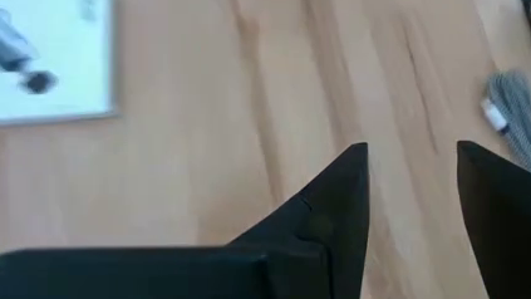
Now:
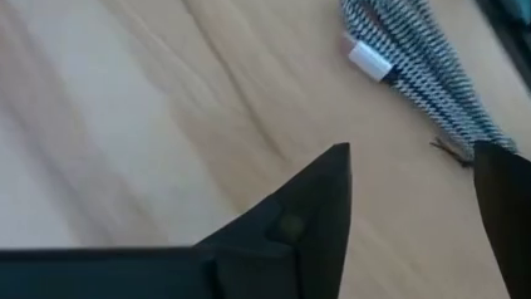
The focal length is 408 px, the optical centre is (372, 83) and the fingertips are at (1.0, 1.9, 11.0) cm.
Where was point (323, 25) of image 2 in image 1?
[474, 93]
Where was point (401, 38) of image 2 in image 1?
[514, 111]
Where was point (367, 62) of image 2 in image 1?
[494, 119]
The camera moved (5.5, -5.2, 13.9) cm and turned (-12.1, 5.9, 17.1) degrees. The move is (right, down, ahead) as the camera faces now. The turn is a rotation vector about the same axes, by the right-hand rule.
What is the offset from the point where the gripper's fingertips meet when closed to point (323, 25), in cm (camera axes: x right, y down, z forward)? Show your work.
In image 1: (474, 93)
Lens distortion: small
Corrected for the turn = (474, 93) rotated by (12.1, -5.9, -17.1) degrees = (418, -17)
Parallax in x = 418 - 323 = 95 px
Pixels from centre = 418 - 372 = 46 px
Depth = (focal length * move right - pixels from centre * move ahead) / parallax = (408 * 5.5 - 46 * 13.9) / 95 = (2244 - 639.4) / 95 = 1604.6 / 95 = 16.9 cm
Right of the camera = (x - centre x) * depth / focal length = (323 - 372) * 16.9 / 408 = -2.0 cm
Down from the camera = (y - centre y) * depth / focal length = (25 - 83) * 16.9 / 408 = -2.4 cm
From the fingertips = (right, down, depth) - fingertips = (-2.0, -2.4, 16.9) - (1.0, 1.9, 11.0) = (-3.0, -4.3, 5.9) cm
Between the fingers? no
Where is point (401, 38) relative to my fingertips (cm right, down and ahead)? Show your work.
In image 1: (514, 111)
Lens distortion: small
Corrected for the turn = (514, 111) rotated by (12.1, -5.9, -17.1) degrees = (460, -11)
Parallax in x = 460 - 401 = 59 px
Pixels from centre = 460 - 372 = 88 px
Depth = (focal length * move right - pixels from centre * move ahead) / parallax = (408 * 5.5 - 88 * 13.9) / 59 = (2244 - 1223.2) / 59 = 1020.8 / 59 = 17.3 cm
Right of the camera = (x - centre x) * depth / focal length = (401 - 372) * 17.3 / 408 = 1.2 cm
Down from the camera = (y - centre y) * depth / focal length = (38 - 83) * 17.3 / 408 = -1.9 cm
From the fingertips = (right, down, depth) - fingertips = (1.2, -1.9, 17.3) - (1.0, 1.9, 11.0) = (0.2, -3.8, 6.3) cm
Between the fingers? no
